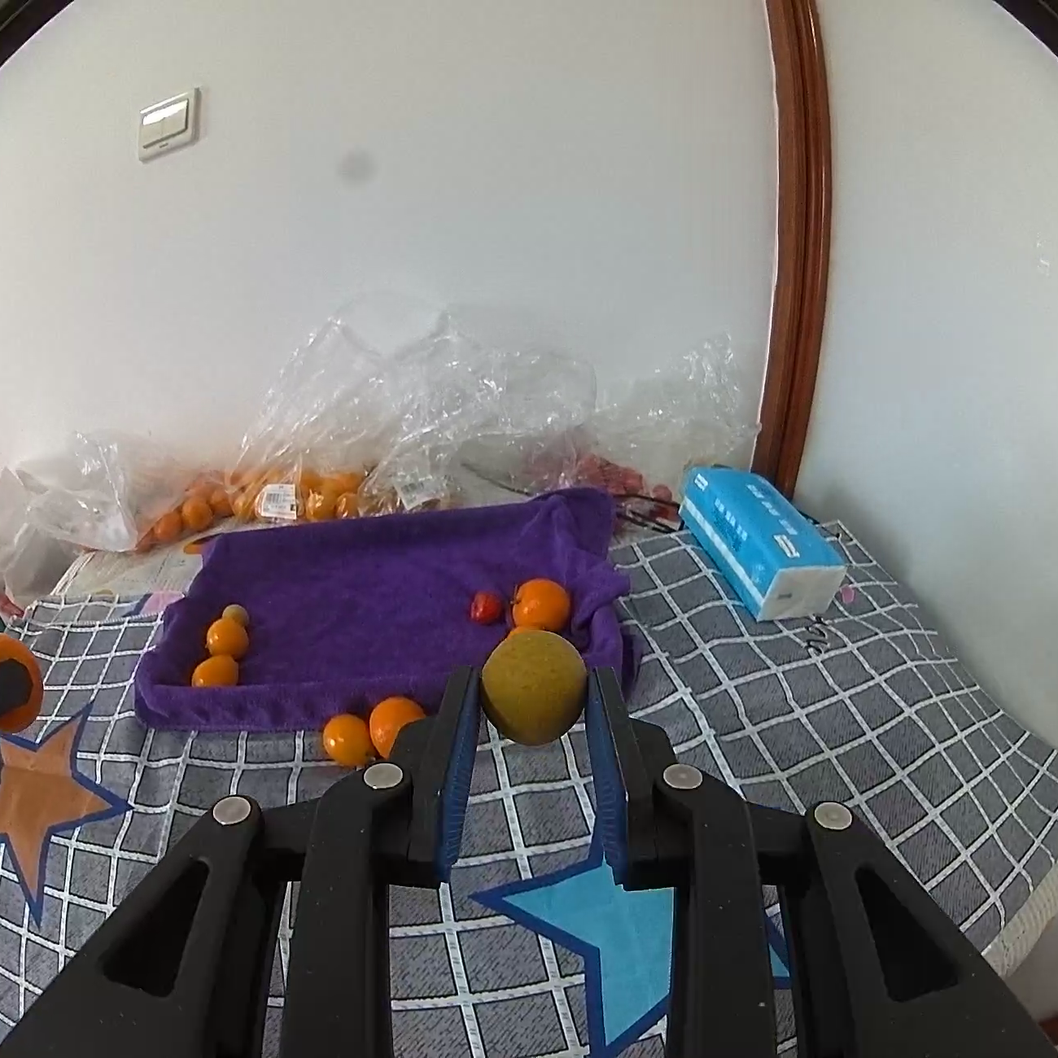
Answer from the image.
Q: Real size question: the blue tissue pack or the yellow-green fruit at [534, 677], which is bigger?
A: The blue tissue pack.
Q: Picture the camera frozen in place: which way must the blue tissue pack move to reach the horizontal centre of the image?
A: Left.
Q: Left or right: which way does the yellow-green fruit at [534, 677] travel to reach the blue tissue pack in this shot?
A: Right.
